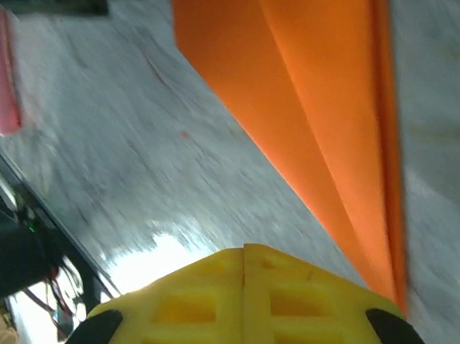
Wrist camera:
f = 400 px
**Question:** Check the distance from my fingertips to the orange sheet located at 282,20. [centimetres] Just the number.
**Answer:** 7.6

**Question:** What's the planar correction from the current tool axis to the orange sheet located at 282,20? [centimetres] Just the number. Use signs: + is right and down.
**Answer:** [1.3, -4.5]

